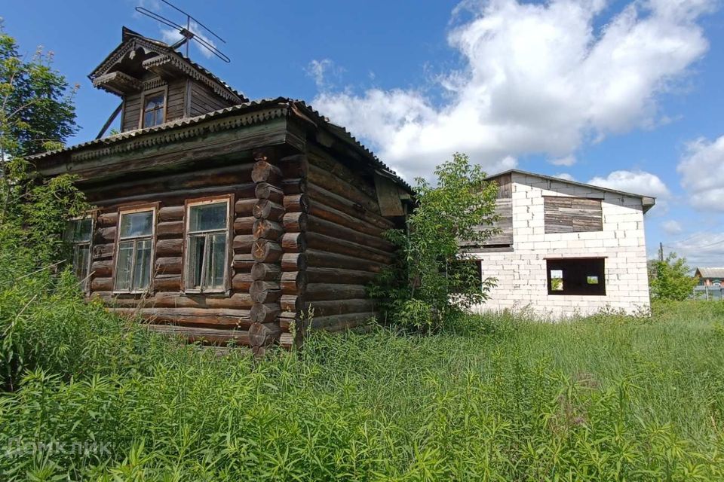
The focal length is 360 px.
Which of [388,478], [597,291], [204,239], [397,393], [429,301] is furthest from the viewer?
[597,291]

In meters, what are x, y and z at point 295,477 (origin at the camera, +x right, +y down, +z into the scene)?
(-0.41, 1.44, 2.19)

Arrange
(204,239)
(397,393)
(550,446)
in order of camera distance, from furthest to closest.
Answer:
(204,239) → (397,393) → (550,446)

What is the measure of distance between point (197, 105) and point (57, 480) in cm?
925

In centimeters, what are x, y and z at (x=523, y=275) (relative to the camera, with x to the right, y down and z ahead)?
(610, 130, 1368)

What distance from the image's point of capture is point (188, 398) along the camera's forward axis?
3.09 metres

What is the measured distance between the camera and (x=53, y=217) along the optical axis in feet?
25.9

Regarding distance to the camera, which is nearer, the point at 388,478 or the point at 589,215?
the point at 388,478

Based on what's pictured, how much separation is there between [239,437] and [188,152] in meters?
5.15

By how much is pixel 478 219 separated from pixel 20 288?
7.80 metres

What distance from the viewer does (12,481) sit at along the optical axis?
2221 millimetres

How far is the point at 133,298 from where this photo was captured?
707cm

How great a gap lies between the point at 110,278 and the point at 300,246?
4720mm

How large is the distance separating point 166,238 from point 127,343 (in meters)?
2.90

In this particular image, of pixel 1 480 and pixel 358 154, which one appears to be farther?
pixel 358 154

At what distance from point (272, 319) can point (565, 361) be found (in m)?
4.46

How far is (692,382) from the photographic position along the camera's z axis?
4652mm

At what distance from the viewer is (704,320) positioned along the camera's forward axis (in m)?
10.5

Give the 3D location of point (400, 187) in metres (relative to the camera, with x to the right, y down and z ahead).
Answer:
(0.96, -1.36, 9.10)

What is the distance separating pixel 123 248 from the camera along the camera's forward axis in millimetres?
7422

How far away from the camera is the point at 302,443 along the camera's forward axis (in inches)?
102

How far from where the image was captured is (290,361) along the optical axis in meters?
4.50

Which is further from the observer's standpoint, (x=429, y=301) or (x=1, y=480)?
(x=429, y=301)
